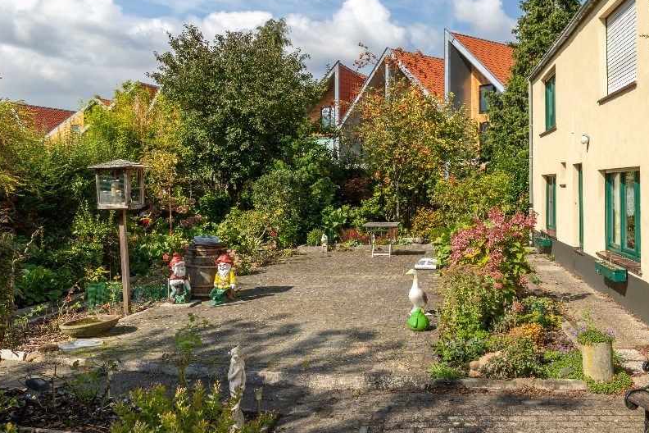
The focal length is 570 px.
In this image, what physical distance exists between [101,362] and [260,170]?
12.6 metres

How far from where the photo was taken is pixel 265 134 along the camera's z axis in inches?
793

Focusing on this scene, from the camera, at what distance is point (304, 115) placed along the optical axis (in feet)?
69.2

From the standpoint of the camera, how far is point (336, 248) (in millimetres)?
19234

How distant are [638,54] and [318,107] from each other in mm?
18557

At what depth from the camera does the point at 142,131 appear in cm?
2007

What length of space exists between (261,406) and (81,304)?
21.6 ft

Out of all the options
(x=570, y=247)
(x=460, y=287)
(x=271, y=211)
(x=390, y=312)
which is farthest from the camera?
(x=271, y=211)

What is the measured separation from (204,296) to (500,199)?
33.1ft

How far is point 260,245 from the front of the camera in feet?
57.5

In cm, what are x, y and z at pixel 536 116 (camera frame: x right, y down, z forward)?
(656, -308, 1672)

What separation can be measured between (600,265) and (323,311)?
4.99m

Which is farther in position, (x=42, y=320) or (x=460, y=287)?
(x=42, y=320)

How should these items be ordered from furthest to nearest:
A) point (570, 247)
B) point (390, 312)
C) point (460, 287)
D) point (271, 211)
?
point (271, 211), point (570, 247), point (390, 312), point (460, 287)

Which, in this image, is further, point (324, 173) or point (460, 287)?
point (324, 173)

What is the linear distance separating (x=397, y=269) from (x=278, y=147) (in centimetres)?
748

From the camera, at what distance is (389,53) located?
77.3 ft

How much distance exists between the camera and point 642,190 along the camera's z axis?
7.99 m

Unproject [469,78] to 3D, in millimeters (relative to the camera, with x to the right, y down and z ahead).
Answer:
(6883, -6546, 26019)

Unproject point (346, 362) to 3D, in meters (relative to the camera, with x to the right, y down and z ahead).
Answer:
(0.33, 1.81, 7.42)

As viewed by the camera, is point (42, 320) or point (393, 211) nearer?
point (42, 320)

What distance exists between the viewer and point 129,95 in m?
24.1

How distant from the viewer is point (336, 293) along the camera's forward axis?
12.0m
